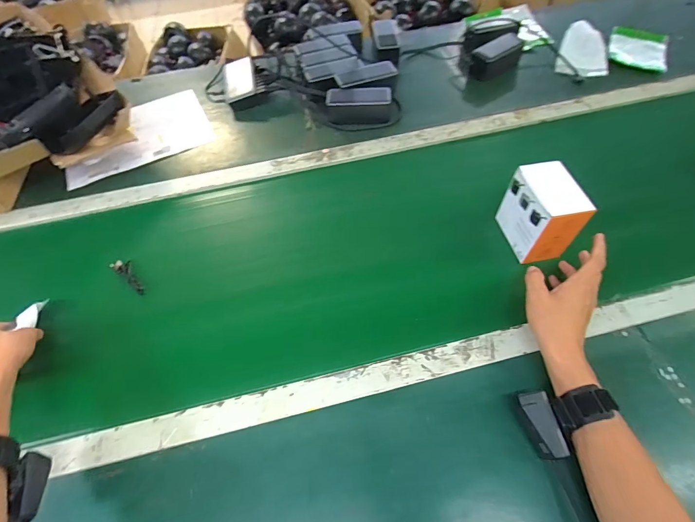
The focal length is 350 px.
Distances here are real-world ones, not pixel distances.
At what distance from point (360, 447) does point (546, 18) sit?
3.984 ft

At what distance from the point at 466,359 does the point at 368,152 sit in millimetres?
429

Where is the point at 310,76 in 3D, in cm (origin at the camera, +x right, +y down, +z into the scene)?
(-8.1, -40.6, 78.1)

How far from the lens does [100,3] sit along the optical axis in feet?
5.764

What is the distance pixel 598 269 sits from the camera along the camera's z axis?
1.484 ft

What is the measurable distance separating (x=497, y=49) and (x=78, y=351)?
975 millimetres

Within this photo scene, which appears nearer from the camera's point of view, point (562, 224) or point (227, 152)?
point (562, 224)

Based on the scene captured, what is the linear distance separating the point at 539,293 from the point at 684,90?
70.1 centimetres

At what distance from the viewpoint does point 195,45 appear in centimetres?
172.0

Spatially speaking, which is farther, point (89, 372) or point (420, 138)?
point (420, 138)

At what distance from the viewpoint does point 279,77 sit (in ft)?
2.561

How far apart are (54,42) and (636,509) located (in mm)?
1134

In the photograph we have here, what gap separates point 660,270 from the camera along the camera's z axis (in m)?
0.928

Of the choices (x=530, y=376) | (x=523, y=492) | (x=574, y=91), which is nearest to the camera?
(x=523, y=492)

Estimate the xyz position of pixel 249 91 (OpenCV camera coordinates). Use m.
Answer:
(-0.214, -0.369, 0.774)

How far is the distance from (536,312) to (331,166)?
17.38 inches

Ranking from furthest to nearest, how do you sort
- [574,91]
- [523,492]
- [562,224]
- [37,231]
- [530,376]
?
[574,91] > [37,231] > [562,224] > [530,376] > [523,492]

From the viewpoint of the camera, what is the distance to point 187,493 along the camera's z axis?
402 mm

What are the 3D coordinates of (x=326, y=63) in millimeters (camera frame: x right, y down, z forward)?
(-47, -441, 792)

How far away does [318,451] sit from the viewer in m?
0.421

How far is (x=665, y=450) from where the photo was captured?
0.407 m

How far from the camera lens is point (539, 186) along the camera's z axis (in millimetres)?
502

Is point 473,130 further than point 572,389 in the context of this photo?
Yes
